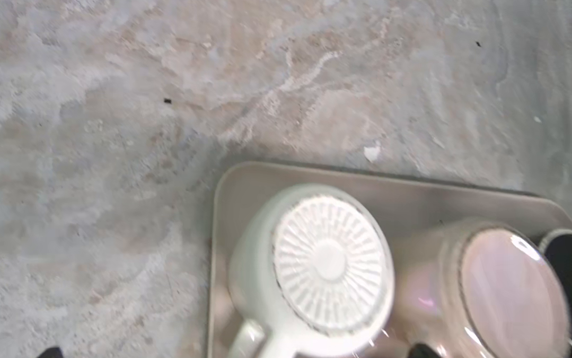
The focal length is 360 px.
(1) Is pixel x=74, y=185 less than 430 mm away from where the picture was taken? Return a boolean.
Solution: true
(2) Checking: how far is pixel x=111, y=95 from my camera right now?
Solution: ~284 mm
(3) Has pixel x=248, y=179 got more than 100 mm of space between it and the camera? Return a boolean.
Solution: true
